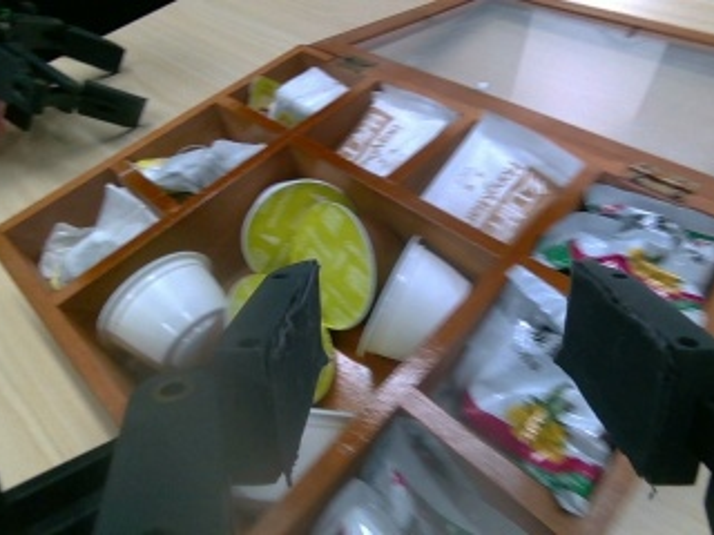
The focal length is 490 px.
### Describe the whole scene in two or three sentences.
An open box with several compartments sits on a light wood-look table, with its clear-paned lid folded back. Inside are small white cups, some with green lids, along with white and silvery packets. Dark gripper fingers reach in from the bottom and right, and another dark mechanical part is at the upper left.

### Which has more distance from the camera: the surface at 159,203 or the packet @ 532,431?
The surface at 159,203, by depth.

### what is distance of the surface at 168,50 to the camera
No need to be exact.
Approximately 44 cm.

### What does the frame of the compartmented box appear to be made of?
Brown wood

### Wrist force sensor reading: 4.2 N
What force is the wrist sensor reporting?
4.2 N

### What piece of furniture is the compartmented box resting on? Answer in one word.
Table

